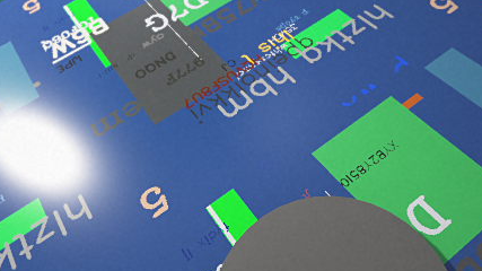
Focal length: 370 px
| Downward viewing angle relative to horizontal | 55° |
